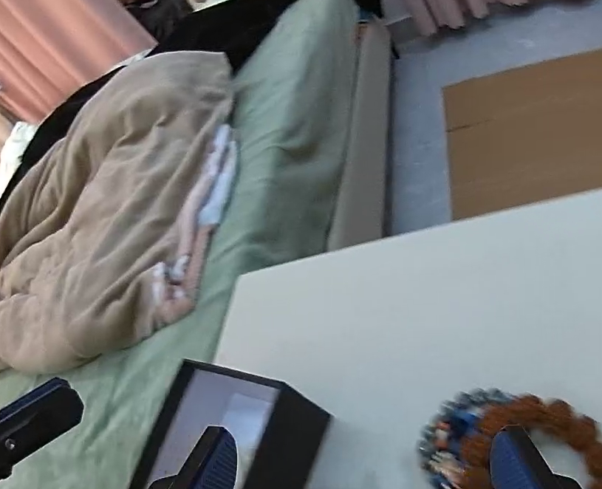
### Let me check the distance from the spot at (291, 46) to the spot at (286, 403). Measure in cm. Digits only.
80.5

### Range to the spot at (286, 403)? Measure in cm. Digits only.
25.8

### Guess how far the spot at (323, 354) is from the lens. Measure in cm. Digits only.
33.2

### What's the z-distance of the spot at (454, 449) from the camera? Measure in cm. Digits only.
21.8

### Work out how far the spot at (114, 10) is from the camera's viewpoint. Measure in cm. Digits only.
164.0

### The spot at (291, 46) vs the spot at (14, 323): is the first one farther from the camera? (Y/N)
Y

